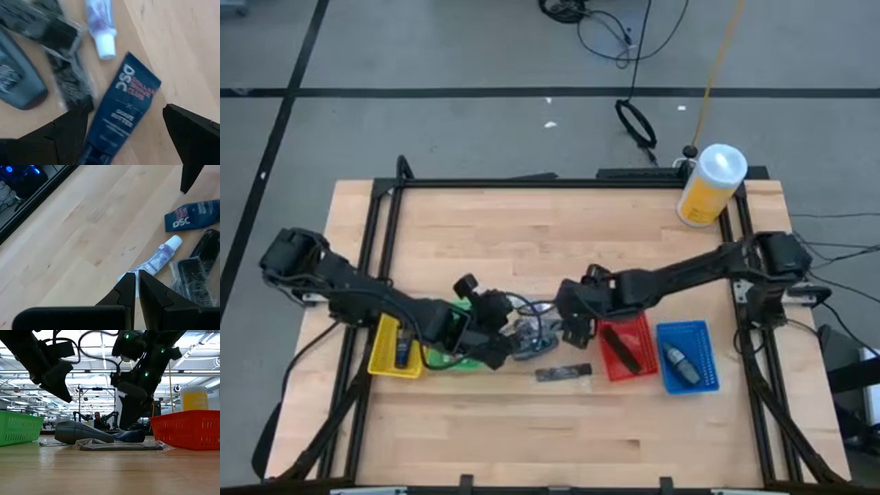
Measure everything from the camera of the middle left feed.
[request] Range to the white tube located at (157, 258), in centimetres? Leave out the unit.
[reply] 19.1
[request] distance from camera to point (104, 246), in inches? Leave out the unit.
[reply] 10.0
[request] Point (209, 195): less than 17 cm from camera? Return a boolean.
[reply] False
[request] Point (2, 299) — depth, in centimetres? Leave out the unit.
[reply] 28.0
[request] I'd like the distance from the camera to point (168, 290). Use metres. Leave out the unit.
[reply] 0.071
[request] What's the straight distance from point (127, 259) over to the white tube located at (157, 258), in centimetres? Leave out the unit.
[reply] 5.2
